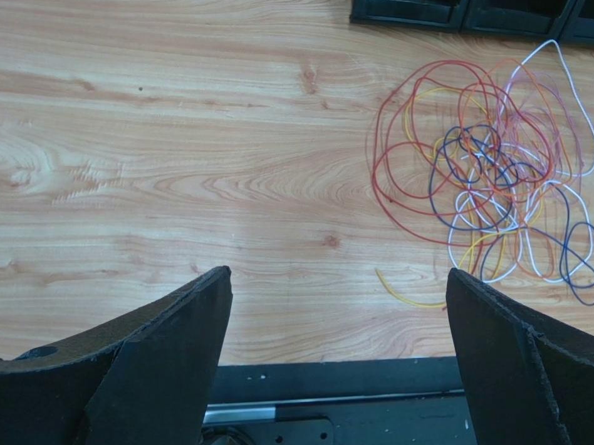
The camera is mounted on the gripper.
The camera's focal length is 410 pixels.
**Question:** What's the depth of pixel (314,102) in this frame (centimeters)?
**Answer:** Looks like 42cm.

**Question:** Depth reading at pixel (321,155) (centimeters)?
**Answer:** The depth is 42cm.

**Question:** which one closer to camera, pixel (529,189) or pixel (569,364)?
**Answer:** Pixel (569,364), it seems.

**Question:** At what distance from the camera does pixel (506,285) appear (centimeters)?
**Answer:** Depth: 42cm.

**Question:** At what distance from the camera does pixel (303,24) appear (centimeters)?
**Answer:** I'd estimate 44cm.

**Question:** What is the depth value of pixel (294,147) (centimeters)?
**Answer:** About 41cm from the camera.

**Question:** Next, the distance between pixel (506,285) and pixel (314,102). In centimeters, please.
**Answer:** Around 28cm.

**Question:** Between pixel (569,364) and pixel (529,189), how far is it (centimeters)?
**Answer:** I'd say 43cm.

